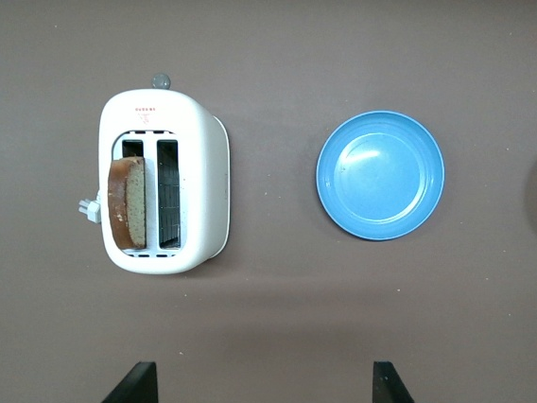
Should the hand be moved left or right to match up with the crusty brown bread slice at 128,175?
left
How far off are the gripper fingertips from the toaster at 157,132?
35.2 centimeters
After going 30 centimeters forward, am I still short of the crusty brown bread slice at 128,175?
no
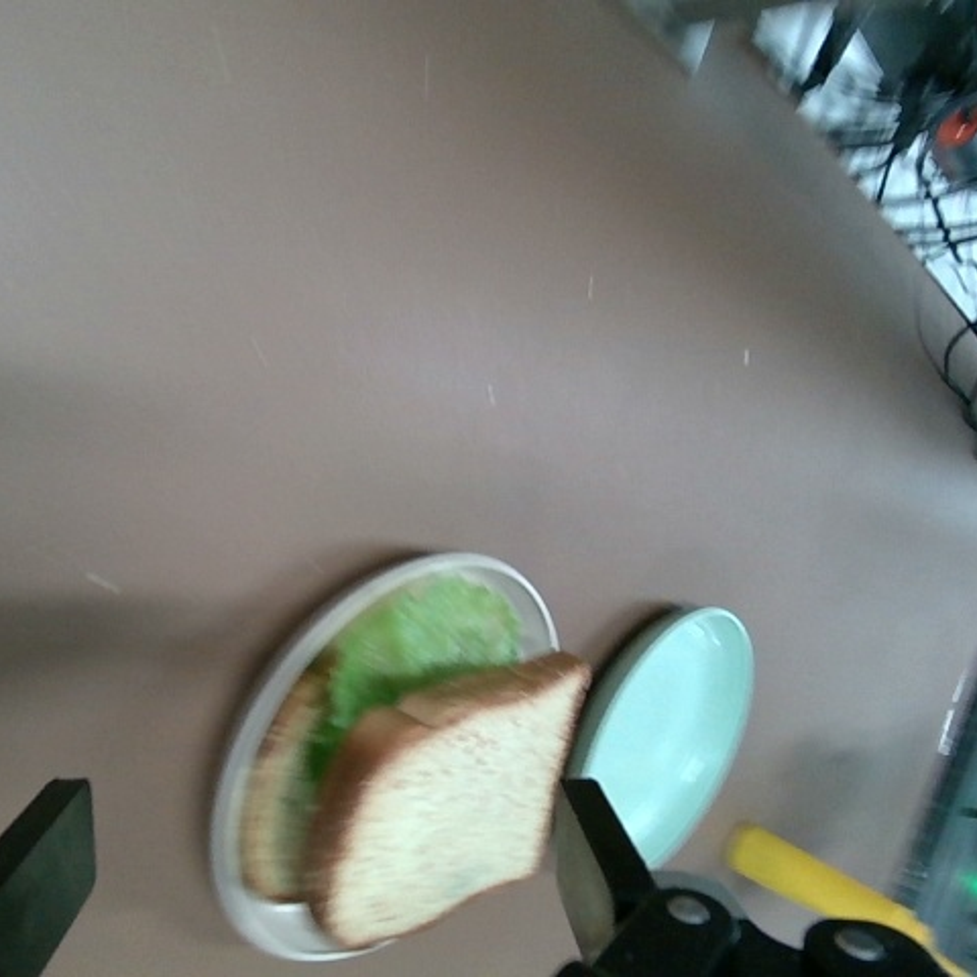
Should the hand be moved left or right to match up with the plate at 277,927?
left
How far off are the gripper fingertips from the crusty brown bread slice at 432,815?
14.6 centimeters
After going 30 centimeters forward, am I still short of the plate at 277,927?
no
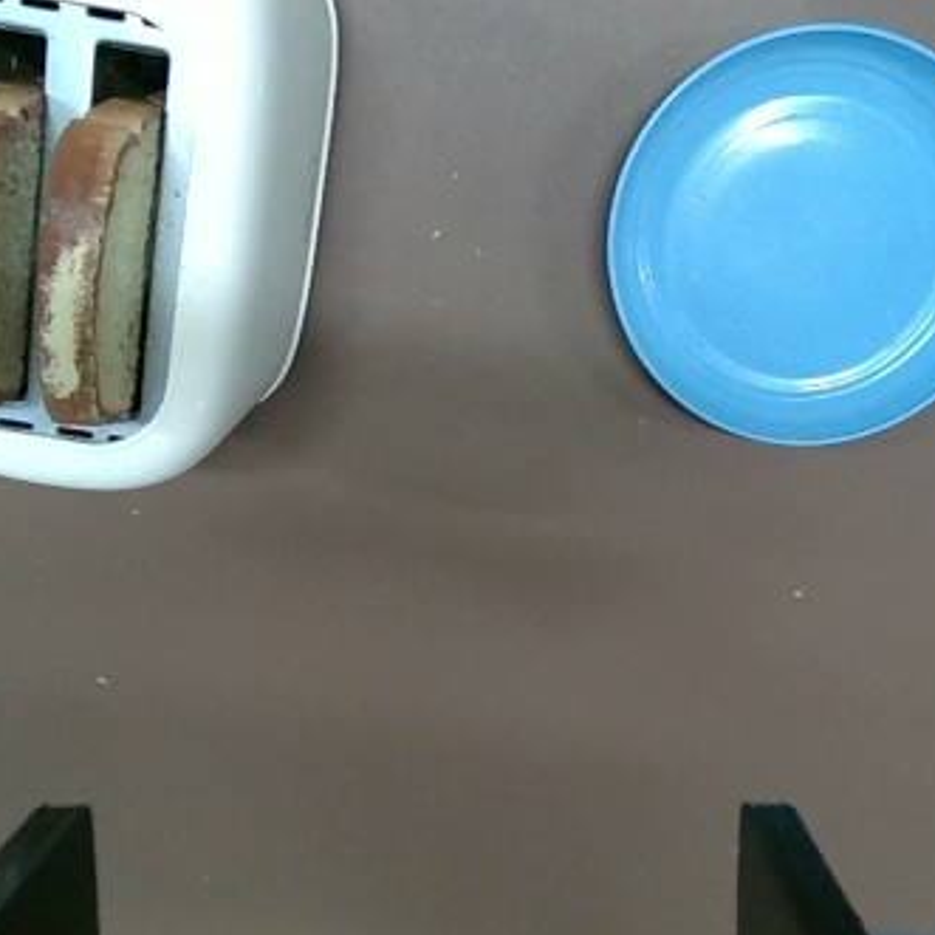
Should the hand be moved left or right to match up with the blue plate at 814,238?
right
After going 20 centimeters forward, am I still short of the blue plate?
yes
